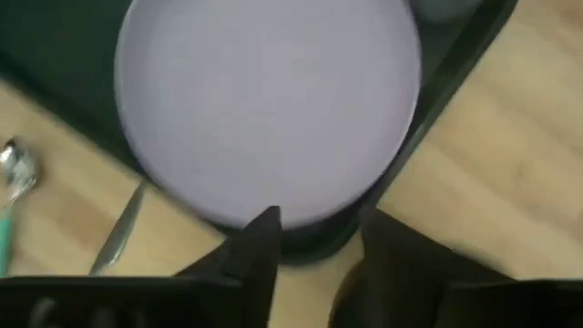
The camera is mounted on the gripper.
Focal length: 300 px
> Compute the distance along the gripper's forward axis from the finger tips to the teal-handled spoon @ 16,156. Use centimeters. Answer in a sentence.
Measured along the approach axis, the fingertips are short of the teal-handled spoon @ 16,156 by 19.3cm.
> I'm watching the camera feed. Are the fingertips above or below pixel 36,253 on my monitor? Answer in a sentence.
The fingertips appear above pixel 36,253 in the camera image.
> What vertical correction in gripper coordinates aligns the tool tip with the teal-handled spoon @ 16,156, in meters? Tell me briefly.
Move the gripper 0.042m down.
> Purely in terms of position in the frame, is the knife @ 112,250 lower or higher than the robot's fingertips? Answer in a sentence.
In the frame, the knife @ 112,250 appears lower than the robot's fingertips.
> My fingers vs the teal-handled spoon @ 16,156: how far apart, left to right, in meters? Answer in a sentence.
The left/right displacement of the teal-handled spoon @ 16,156 relative to the tool tip is 0.298m to the left.
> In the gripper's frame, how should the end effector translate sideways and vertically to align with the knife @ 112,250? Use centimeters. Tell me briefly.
Move the gripper 19.9cm to the left and 13.4cm down.
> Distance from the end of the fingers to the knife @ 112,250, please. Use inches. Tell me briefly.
Measured from the fingertips, the knife @ 112,250 is 11.3in away.
